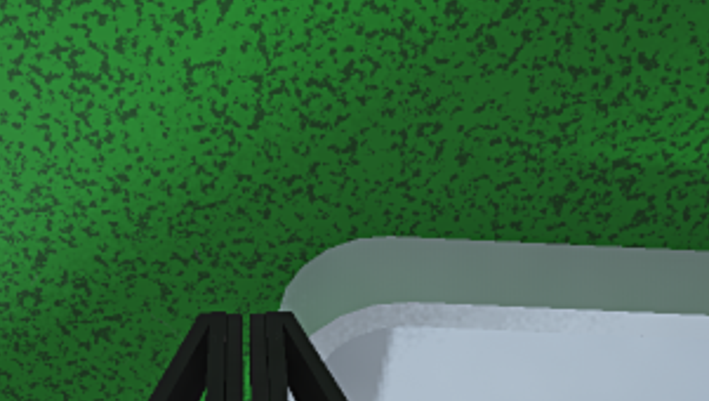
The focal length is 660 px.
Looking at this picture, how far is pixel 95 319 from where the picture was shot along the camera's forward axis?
0.562ft

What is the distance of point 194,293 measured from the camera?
0.561ft

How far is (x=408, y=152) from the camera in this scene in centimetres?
15.8

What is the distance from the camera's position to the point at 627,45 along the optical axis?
5.97 inches

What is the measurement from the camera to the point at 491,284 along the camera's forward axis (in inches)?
6.29

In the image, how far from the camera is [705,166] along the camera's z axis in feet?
0.563

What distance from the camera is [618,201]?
6.84 inches
